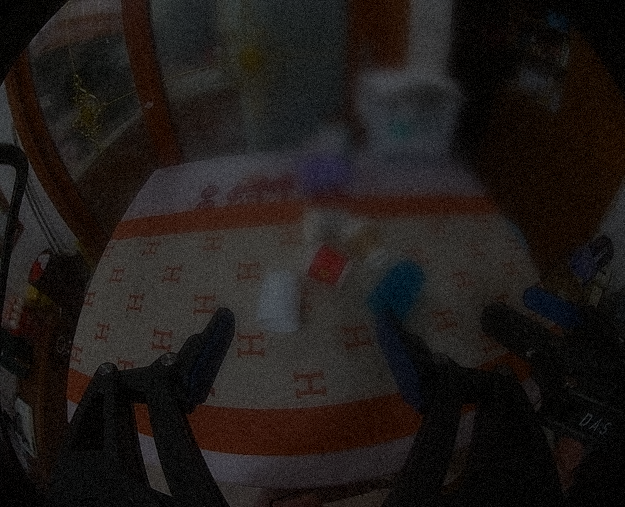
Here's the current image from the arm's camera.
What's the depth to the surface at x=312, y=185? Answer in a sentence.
The surface at x=312, y=185 sits about 619 millimeters away.
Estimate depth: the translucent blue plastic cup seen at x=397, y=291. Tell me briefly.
379 millimeters, roughly.
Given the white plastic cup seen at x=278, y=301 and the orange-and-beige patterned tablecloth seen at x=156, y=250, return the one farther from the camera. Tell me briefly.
Farther: the orange-and-beige patterned tablecloth
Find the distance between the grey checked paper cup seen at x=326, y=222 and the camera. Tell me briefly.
Around 487 millimeters.
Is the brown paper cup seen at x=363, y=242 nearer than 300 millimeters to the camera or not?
No.
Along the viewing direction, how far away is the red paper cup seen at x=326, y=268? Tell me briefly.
Looks like 419 millimeters.
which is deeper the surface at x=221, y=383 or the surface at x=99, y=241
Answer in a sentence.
The surface at x=99, y=241 lies farther out.
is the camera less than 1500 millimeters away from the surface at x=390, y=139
Yes.
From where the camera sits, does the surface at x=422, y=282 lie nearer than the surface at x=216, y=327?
No.
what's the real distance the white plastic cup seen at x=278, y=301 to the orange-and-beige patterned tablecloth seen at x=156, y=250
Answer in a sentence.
They're about 371 millimeters apart.
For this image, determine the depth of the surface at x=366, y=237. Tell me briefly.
Close to 457 millimeters.
